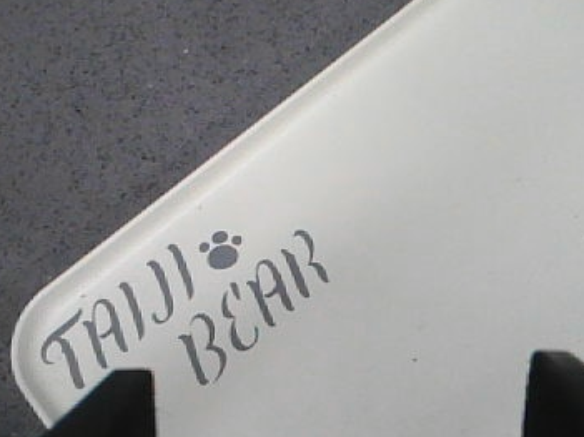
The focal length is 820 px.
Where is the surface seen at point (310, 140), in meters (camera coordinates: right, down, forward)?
(0.009, -0.040, 0.415)

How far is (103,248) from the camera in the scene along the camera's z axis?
1.323 feet

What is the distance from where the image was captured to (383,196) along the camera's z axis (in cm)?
40.1

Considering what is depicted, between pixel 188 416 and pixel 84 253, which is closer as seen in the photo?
pixel 188 416

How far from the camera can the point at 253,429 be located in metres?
0.370

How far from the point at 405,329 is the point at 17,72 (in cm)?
25.3

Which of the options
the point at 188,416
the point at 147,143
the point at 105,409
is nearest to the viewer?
the point at 105,409

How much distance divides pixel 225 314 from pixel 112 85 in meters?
0.146

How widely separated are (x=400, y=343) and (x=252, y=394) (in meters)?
0.071

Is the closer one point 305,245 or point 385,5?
point 305,245

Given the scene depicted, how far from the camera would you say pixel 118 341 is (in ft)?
1.281

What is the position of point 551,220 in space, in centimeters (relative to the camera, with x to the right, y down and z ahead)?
(12.4, 0.1, 38.7)

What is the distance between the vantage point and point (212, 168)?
41.1cm

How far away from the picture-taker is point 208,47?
44.8 centimetres

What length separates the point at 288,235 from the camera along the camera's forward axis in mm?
400

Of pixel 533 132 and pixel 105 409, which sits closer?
pixel 105 409

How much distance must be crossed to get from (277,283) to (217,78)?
12.0 cm

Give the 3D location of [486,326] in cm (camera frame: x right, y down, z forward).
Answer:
(8.9, 5.0, 37.4)

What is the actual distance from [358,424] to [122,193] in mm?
165

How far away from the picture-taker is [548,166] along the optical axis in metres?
0.396

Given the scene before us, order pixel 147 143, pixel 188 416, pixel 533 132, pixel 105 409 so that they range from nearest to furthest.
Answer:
1. pixel 105 409
2. pixel 188 416
3. pixel 533 132
4. pixel 147 143

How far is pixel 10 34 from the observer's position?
46.8 centimetres

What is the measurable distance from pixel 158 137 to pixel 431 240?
5.95 inches
